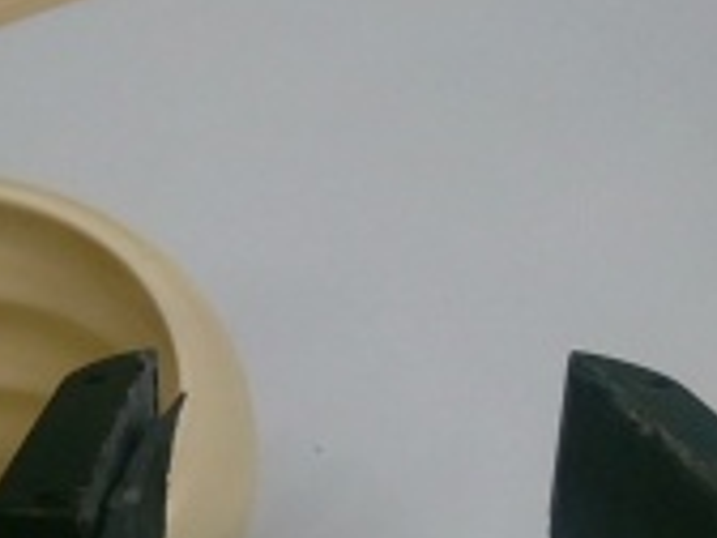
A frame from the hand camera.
Query: Point to a cream bowl.
Result: (211, 386)
